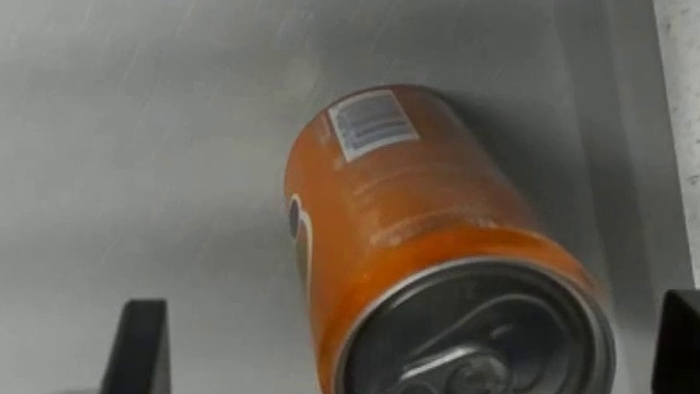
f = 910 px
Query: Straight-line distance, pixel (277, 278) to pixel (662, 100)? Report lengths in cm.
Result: about 11.9 cm
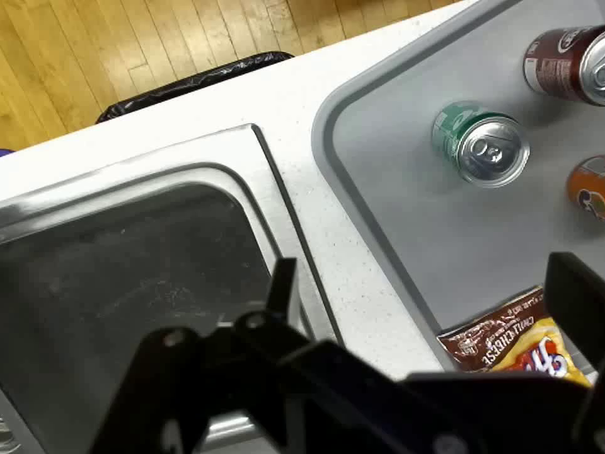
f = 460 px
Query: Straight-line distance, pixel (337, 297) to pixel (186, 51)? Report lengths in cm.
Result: about 98.3 cm
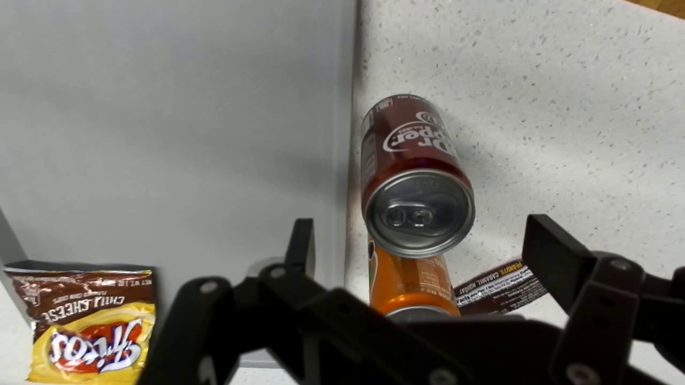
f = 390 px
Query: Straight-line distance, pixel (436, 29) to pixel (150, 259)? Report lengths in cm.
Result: about 29.9 cm
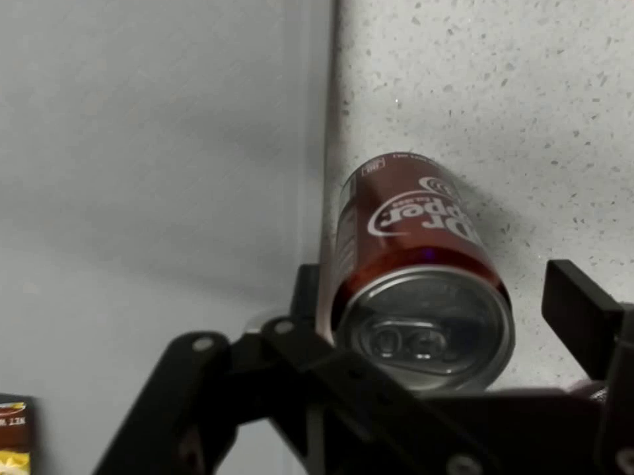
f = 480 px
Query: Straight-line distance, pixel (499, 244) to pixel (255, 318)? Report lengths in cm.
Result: about 13.4 cm
